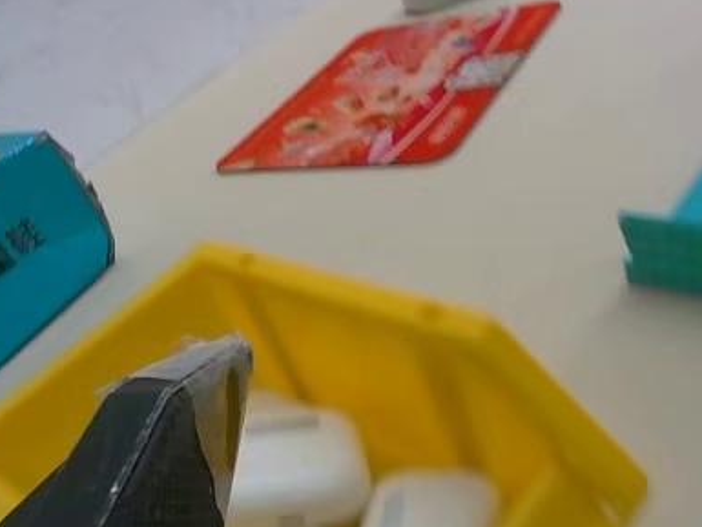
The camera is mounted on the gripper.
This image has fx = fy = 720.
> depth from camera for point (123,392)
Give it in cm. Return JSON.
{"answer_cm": 7.7}
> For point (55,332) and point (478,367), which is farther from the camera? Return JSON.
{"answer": "point (55,332)"}
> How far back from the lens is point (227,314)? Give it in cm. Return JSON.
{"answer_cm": 28.2}
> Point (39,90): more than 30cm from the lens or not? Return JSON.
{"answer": true}
